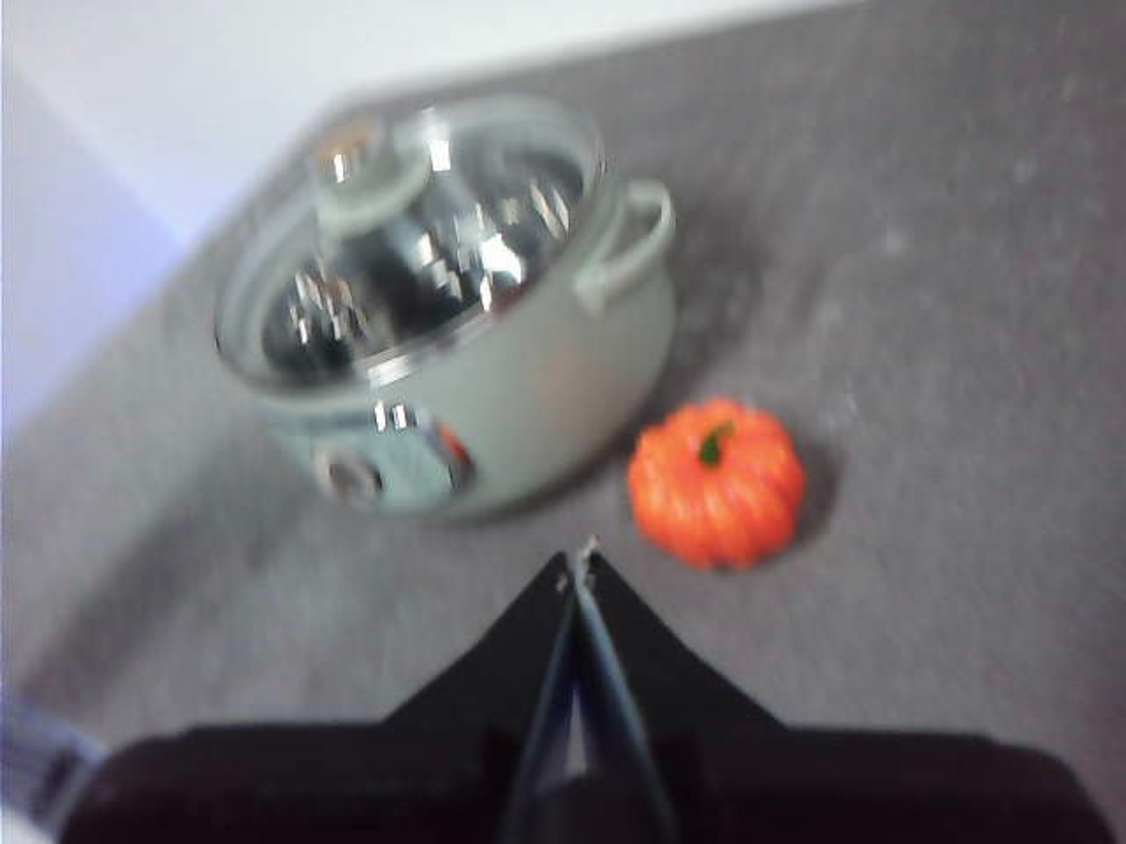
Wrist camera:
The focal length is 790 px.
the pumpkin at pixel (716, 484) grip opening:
8.2 cm
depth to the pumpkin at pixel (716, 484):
35.4 cm
